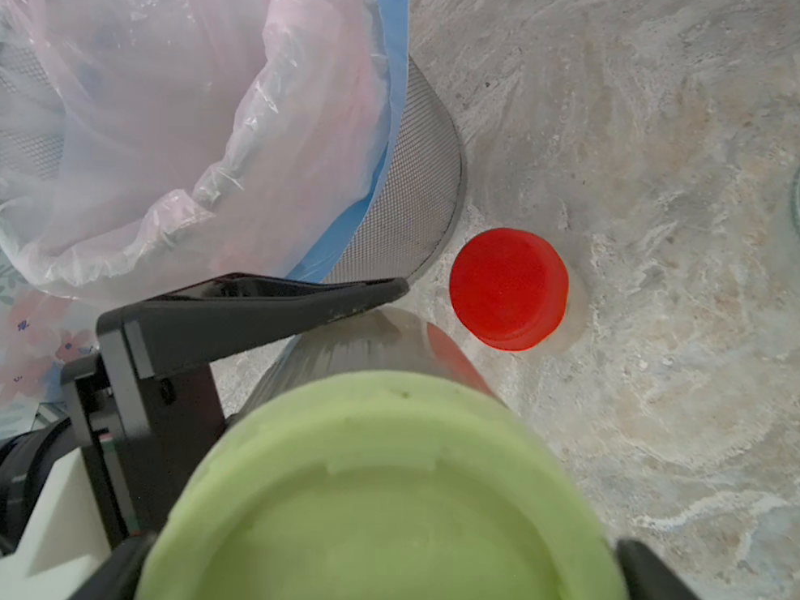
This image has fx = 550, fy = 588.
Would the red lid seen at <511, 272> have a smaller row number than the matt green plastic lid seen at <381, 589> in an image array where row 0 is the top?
yes
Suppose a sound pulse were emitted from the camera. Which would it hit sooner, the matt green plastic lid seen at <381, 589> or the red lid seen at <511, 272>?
the matt green plastic lid
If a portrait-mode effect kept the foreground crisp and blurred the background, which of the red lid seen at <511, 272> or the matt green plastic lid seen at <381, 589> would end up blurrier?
the red lid
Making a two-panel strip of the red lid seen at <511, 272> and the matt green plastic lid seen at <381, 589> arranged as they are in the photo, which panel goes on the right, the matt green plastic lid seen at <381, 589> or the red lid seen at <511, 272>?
the red lid
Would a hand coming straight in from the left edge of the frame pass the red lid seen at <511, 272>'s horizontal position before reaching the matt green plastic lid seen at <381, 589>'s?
no
